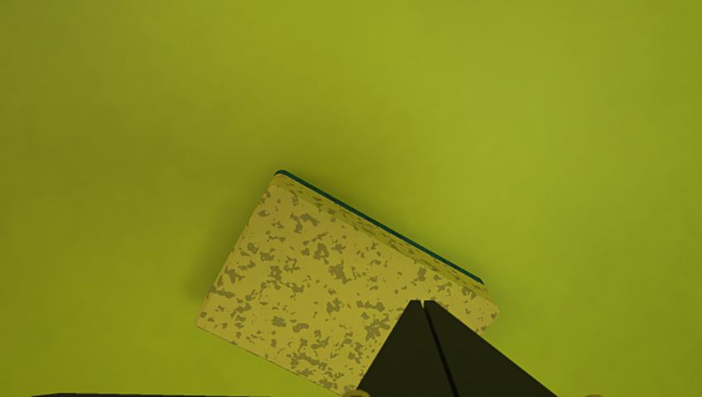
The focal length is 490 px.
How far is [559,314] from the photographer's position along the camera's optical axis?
238 millimetres

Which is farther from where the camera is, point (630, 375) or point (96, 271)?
point (630, 375)

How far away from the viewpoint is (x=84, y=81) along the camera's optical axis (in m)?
0.203

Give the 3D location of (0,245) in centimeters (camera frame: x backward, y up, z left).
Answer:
(-22.3, -2.1, 16.1)

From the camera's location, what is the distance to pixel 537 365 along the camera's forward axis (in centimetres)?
24.7

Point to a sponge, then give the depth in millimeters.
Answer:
(328, 286), 200 millimeters

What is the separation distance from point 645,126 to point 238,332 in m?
0.196

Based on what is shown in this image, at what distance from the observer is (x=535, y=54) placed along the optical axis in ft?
0.665

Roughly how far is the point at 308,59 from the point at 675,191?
0.174m

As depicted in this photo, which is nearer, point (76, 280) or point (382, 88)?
point (382, 88)

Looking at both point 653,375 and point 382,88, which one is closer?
point 382,88

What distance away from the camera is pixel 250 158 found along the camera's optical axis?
213mm

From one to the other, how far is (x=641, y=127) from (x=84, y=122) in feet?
0.788

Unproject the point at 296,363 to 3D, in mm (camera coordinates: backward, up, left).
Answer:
(-210, -71, 23)

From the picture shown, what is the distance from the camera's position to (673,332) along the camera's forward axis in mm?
242

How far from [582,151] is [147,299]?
0.211m

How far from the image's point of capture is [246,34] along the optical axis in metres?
0.198

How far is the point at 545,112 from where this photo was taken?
8.25 inches
